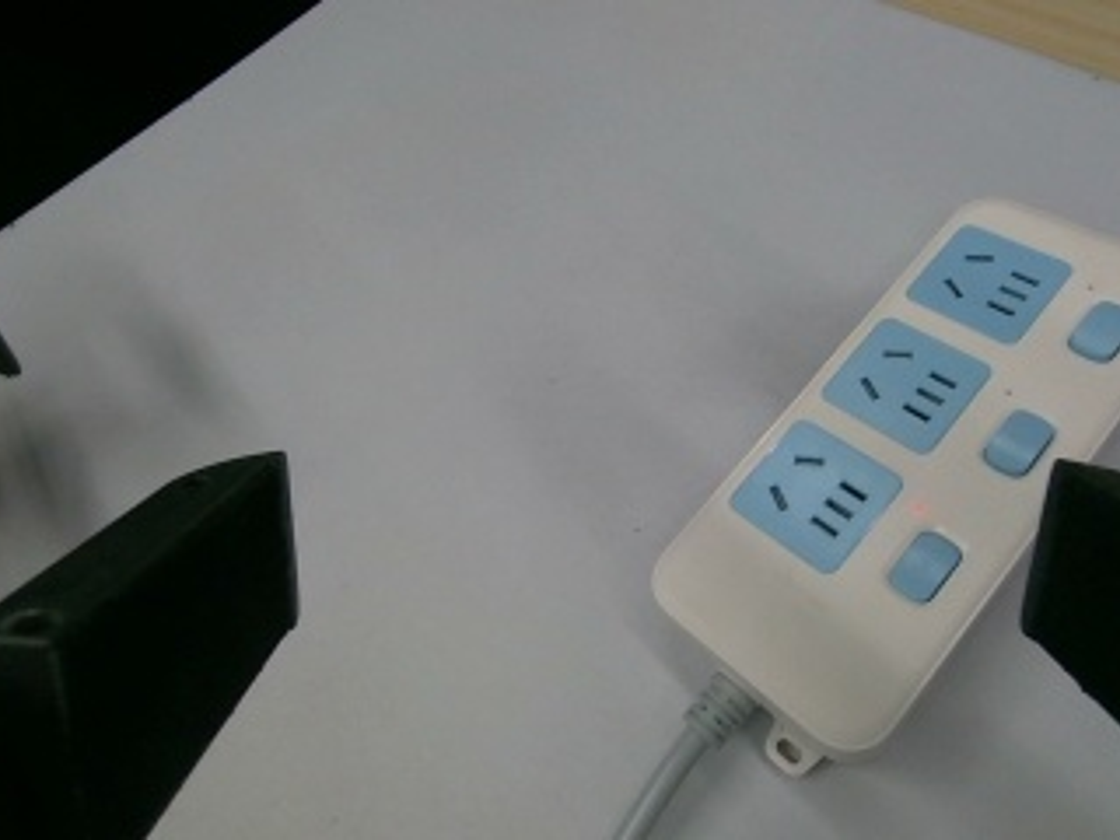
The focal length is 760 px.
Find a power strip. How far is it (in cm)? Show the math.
Position in the image: (929, 474)
Endpoints: (753, 446), (979, 612)
Apparent size = √((979 − 753)² + (612 − 446)²) = 280 px
Actual size ≈ 6.9 cm
Distance from the camera = focal length × actual size ÷ apparent size = 760 × 6.9 ÷ 280 = 18.7 cm
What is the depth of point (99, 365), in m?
0.361
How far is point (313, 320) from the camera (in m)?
0.335
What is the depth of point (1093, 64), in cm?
28.3
